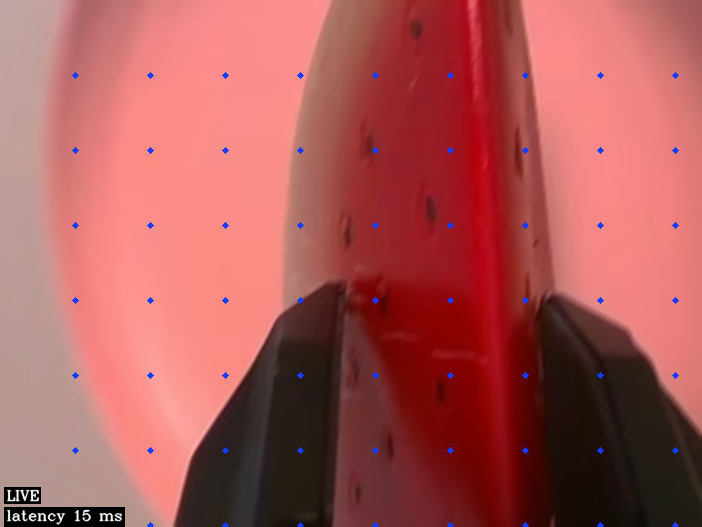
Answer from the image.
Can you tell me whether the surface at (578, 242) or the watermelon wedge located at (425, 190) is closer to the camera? watermelon wedge located at (425, 190)
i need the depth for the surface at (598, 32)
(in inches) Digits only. 6.1
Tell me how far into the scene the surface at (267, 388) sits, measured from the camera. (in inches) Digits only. 3.6
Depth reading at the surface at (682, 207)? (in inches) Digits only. 5.8
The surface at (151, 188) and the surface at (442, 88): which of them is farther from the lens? surface at (151, 188)
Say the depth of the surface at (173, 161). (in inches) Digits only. 8.7
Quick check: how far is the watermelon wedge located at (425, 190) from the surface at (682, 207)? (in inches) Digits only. 2.8
